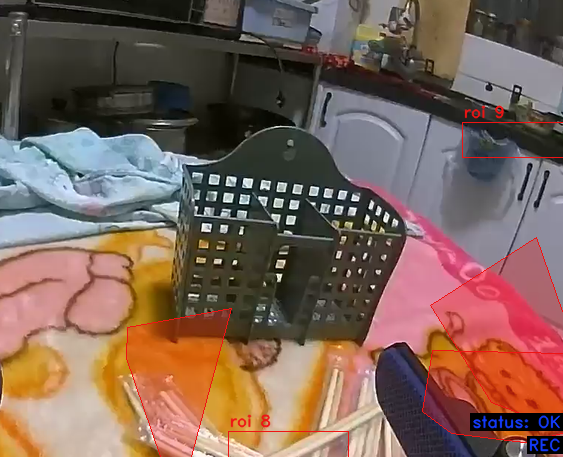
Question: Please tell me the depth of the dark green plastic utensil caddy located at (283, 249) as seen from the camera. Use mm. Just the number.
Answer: 353

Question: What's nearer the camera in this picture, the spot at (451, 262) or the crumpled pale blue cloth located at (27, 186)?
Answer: crumpled pale blue cloth located at (27, 186)

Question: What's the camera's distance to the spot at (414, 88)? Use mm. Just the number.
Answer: 1482

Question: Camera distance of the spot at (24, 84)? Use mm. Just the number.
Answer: 991

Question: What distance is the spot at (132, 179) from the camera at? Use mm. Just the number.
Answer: 510

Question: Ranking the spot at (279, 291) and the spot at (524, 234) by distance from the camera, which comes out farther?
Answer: spot at (524, 234)

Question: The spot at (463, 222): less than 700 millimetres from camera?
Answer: No.

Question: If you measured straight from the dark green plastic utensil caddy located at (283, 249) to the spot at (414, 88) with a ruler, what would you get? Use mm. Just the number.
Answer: 1317

